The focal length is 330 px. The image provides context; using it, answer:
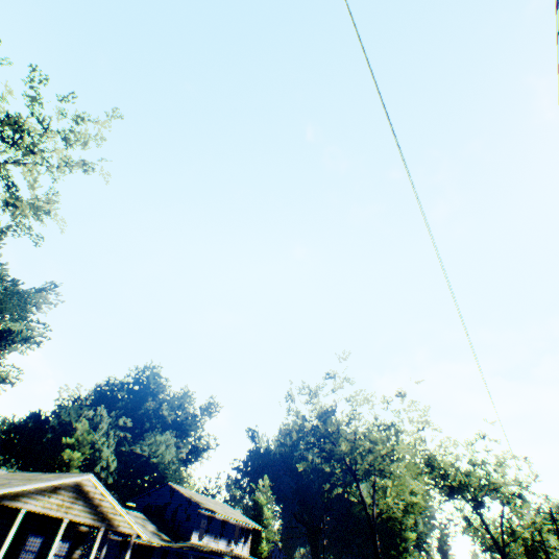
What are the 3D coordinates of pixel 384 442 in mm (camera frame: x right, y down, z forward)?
(11379, 18135, 37718)

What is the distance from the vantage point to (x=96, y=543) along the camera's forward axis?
18.8 metres

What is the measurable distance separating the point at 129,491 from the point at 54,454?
12897mm

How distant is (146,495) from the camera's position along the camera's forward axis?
1533 inches

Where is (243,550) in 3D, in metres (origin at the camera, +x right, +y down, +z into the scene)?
(-4.37, 31.54, 38.50)

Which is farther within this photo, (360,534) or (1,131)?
(360,534)

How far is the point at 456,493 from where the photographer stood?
5378cm

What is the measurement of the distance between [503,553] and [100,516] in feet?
194

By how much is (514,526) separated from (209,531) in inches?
1842

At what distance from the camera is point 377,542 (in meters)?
32.6

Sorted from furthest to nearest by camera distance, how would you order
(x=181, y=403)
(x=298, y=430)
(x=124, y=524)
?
(x=181, y=403)
(x=298, y=430)
(x=124, y=524)

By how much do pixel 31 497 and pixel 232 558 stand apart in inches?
838

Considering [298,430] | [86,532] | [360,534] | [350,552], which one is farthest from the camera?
[350,552]

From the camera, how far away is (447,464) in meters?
58.9

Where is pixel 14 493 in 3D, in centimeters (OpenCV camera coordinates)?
(-1362, 1100, 1616)

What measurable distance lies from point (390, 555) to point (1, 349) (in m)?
82.9

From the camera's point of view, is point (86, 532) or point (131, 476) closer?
point (86, 532)

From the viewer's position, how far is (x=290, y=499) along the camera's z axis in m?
77.6

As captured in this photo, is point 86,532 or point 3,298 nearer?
point 86,532

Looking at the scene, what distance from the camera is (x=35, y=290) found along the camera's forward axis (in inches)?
1776

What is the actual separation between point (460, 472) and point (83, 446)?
56855mm

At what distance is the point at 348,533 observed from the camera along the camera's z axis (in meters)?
74.1

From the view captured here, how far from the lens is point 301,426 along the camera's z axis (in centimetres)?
3777
